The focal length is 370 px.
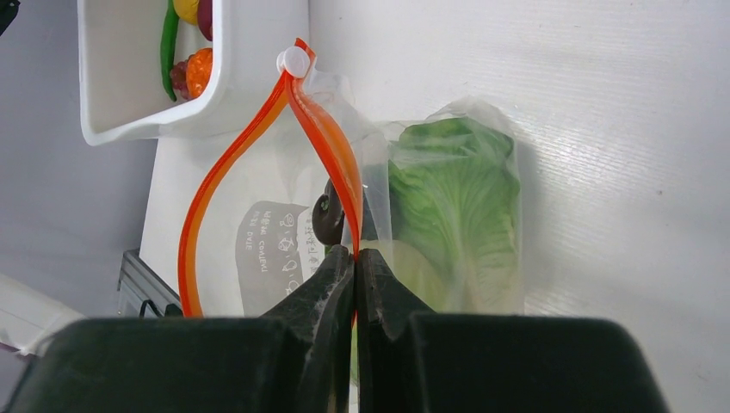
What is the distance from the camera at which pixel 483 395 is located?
0.096 feet

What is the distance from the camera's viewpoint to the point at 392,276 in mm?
105

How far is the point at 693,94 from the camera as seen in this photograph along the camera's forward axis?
250mm

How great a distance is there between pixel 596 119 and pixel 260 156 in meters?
0.382

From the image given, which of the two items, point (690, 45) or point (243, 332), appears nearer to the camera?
point (243, 332)

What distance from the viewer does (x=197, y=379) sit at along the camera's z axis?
30 mm

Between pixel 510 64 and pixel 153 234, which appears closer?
pixel 510 64

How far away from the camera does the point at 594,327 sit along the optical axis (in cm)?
3.3

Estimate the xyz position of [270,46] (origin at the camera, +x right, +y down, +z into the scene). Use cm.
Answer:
(-9.2, -16.0, 37.3)

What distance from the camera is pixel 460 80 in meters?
0.343

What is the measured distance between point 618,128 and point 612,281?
115 millimetres

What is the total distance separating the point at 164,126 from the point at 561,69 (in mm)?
383

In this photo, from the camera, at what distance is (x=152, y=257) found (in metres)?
0.688

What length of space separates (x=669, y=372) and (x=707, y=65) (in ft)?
0.696

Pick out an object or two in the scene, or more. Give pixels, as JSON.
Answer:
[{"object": "orange zipper strip", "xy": [331, 151]}]

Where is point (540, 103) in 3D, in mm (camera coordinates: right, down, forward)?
(147, -84, 305)

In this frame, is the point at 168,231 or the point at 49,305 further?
the point at 168,231

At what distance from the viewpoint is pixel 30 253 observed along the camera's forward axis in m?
0.631
